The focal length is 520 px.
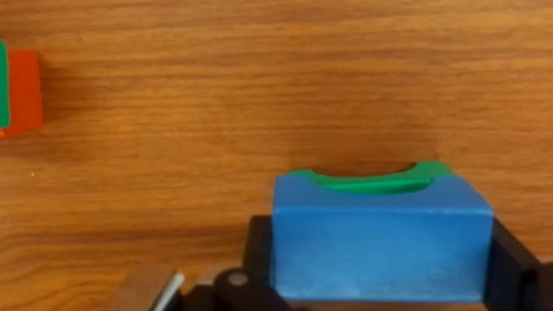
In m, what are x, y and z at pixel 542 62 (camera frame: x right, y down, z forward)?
(0.104, -0.036, 0.203)

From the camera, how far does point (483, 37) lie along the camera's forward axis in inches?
7.99

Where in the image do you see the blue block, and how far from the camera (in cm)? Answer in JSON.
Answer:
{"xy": [379, 253], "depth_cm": 14.8}

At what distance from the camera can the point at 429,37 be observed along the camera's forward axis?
0.671 feet

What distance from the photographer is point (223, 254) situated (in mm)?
231

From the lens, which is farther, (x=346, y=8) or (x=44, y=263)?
(x=44, y=263)

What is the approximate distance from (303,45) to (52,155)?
118mm

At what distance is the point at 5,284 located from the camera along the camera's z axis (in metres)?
0.244

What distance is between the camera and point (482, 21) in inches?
7.93

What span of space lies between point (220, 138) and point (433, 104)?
0.088 m

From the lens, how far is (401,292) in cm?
15.0

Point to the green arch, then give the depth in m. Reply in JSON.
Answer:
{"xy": [431, 170], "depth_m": 0.188}

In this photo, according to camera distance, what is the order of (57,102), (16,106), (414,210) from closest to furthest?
(414,210), (16,106), (57,102)

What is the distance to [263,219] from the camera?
154 mm

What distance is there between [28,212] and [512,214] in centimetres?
21.1

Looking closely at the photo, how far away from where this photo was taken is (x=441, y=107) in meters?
0.210

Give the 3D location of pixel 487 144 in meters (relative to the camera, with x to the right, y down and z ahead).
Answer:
(0.086, -0.004, 0.211)

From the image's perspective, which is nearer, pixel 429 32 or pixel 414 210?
pixel 414 210

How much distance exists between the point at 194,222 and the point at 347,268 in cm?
9.8
